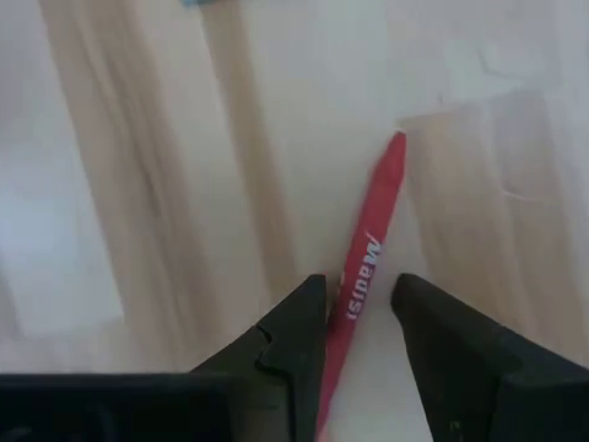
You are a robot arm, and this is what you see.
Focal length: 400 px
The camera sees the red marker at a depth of 92 mm.
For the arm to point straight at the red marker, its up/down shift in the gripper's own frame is 21 mm up.
